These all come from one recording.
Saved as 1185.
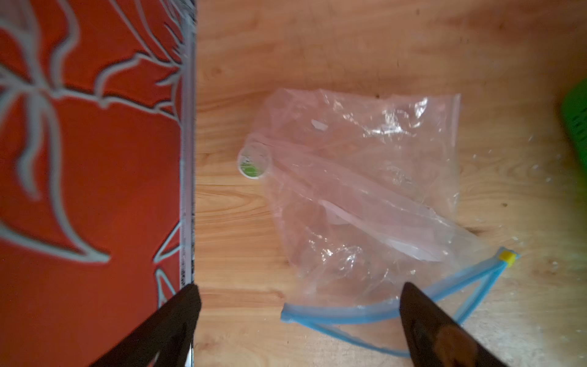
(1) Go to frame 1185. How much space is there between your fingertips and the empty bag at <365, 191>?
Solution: 0.187 m
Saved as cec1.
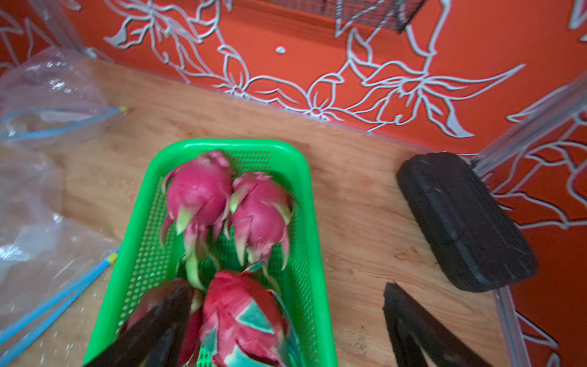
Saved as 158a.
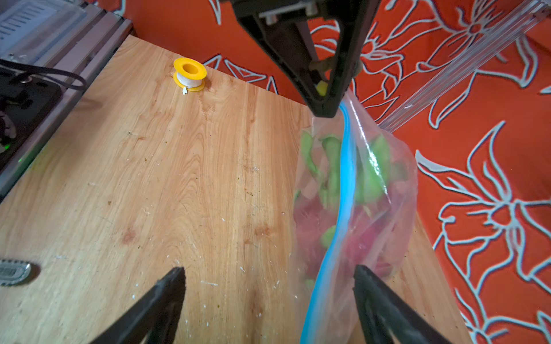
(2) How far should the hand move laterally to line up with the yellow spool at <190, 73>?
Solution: left by 0.160 m
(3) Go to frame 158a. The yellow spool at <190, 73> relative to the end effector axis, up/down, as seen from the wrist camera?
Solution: up by 0.074 m
